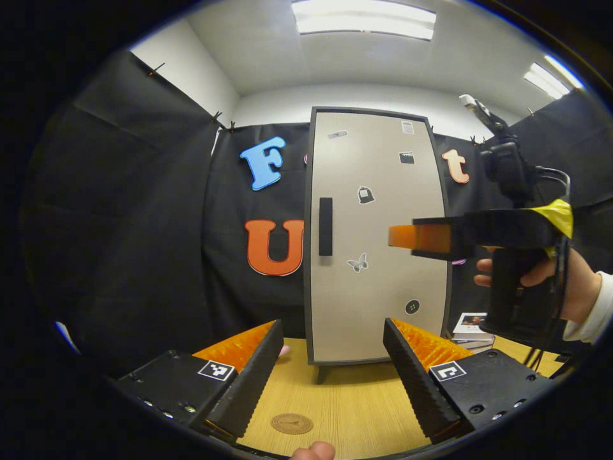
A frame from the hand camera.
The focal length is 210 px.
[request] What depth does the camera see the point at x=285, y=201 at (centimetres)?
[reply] 115.2 cm
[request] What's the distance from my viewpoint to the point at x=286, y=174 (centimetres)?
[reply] 118.9 cm
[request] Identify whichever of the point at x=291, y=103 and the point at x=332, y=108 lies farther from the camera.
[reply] The point at x=291, y=103
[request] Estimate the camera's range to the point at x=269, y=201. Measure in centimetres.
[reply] 115.8 cm
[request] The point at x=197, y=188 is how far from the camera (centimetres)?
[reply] 104.5 cm
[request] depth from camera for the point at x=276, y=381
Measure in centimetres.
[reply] 45.7 cm
